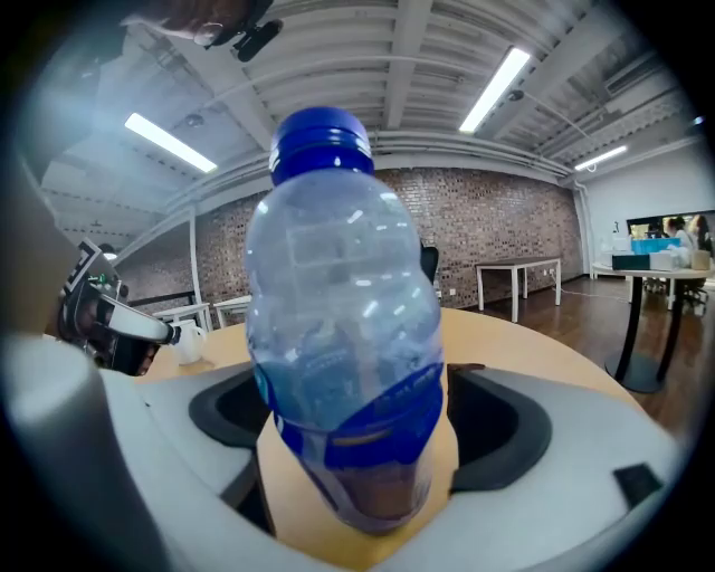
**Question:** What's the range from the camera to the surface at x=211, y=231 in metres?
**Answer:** 2.36 m

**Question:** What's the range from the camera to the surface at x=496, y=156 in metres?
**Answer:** 2.01 m

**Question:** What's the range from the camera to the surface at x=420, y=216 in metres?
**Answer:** 2.28 m

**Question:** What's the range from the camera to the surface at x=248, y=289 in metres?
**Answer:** 2.42 m

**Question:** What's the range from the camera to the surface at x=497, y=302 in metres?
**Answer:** 2.34 m

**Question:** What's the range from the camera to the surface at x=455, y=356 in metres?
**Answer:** 0.22 m

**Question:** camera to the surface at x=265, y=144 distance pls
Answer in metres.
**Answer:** 1.58 m

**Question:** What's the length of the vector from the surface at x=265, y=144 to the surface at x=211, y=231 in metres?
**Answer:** 1.82 m

